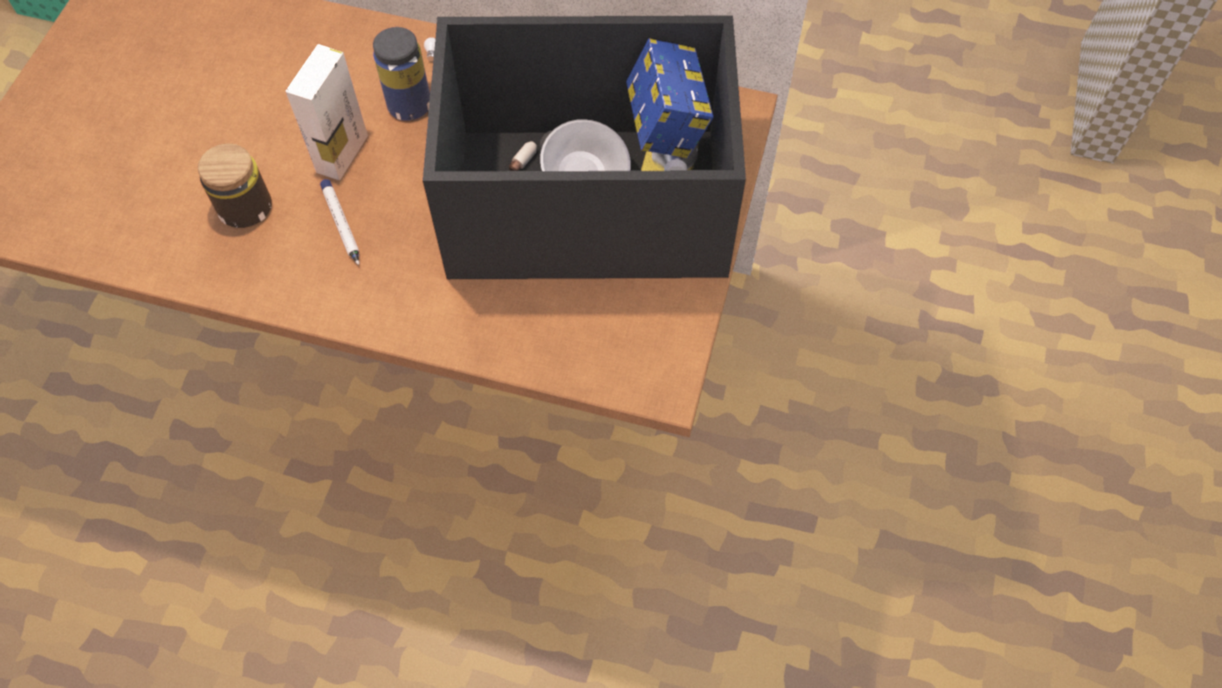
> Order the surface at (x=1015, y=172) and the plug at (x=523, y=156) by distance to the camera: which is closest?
plug at (x=523, y=156)
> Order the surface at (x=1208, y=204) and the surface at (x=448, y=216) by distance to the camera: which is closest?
surface at (x=448, y=216)
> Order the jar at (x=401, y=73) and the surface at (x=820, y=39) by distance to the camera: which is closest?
jar at (x=401, y=73)
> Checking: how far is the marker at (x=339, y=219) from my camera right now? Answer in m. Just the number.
1.54
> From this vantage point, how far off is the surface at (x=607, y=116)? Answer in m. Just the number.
1.59
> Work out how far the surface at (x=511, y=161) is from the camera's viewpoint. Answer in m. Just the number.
1.60
